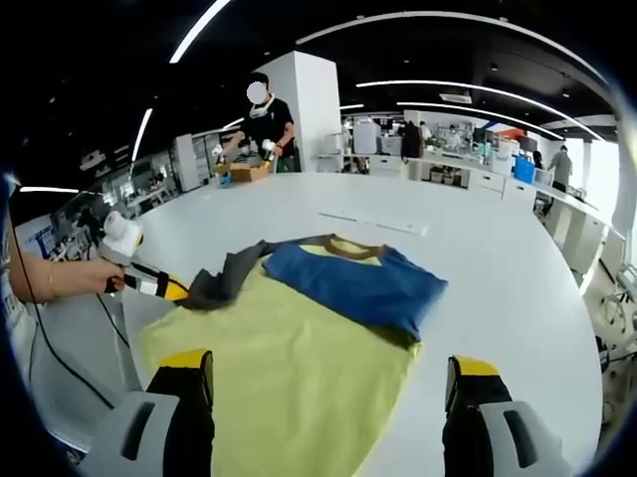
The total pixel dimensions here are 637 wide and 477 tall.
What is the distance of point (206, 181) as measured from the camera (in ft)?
17.166

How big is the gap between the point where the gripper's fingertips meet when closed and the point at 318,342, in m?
0.118

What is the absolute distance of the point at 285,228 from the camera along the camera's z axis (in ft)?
1.775

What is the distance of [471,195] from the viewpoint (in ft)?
2.384

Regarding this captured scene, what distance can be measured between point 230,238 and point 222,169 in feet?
3.595

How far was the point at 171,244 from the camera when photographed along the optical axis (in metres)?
0.545

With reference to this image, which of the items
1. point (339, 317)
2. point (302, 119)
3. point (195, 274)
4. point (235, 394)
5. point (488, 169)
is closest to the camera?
point (235, 394)

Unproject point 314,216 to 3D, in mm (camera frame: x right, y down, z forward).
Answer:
(-37, -118, 592)

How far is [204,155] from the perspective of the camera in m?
4.948

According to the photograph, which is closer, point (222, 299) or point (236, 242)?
point (222, 299)

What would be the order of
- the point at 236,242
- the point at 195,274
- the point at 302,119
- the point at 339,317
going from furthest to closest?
the point at 302,119, the point at 236,242, the point at 195,274, the point at 339,317

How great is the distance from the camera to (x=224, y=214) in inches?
28.48

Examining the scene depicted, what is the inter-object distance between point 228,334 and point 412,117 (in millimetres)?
6687

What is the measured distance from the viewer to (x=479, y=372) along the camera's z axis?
0.072 meters

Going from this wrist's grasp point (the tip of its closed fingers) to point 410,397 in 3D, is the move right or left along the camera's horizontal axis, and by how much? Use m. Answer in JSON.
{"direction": "right", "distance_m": 0.071}

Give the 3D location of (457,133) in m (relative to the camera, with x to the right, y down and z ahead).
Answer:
(3.543, -3.381, 4.182)

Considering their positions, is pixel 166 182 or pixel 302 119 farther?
pixel 166 182

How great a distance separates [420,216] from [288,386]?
0.530 metres

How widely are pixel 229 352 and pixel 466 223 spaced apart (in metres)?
0.615

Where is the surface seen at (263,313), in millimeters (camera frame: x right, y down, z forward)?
(-90, 79, 281)

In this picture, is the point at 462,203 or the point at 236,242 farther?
the point at 462,203

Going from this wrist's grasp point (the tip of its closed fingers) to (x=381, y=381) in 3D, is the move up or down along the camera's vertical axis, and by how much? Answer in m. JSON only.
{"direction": "down", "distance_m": 0.070}

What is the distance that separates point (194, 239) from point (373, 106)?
21.003 feet

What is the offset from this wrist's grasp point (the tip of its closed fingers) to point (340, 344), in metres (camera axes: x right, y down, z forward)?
(0.005, 0.046, 0.102)

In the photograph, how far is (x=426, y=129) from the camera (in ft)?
15.016

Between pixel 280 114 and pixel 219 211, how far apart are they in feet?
3.551

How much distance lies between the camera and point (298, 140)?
2.643 meters
